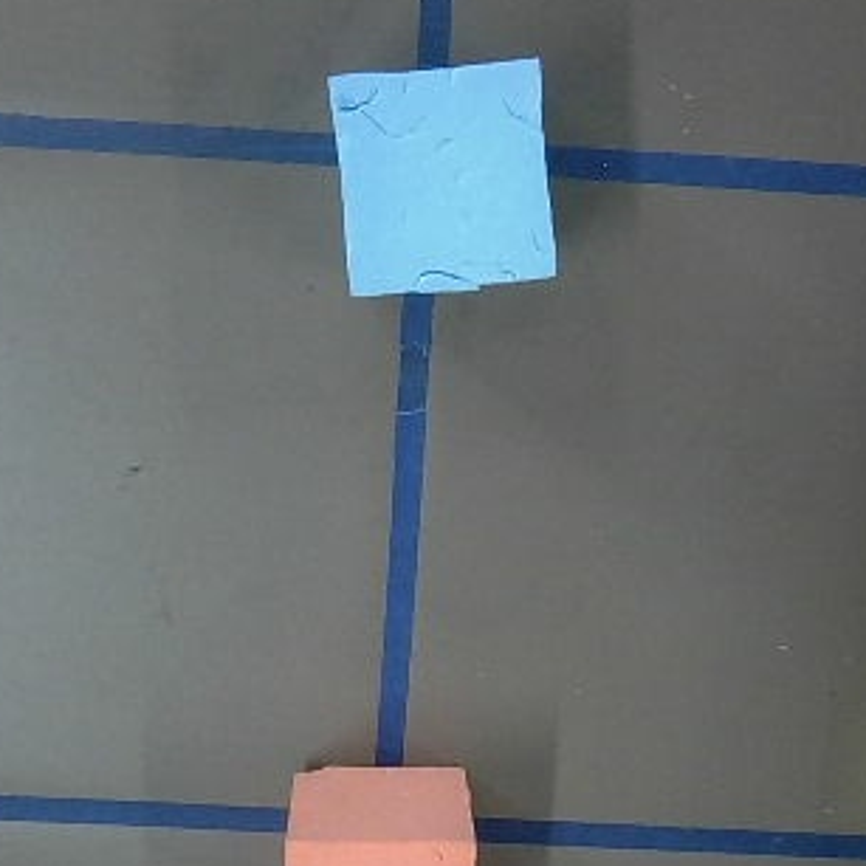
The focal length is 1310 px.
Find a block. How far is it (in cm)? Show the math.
Position in the image: (444, 148)
Edge pixels: (434, 73), (452, 289)
Size in pixels = sqrt((452 - 434)**2 + (289 - 73)**2) = 217 px
True size ~ 5.9 cm
Distance = focal length * true size / size in pixels = 1310 * 5.9 / 217 = 35.6 cm
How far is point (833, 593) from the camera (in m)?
0.460
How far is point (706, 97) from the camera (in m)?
0.417
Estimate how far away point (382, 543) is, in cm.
45.3
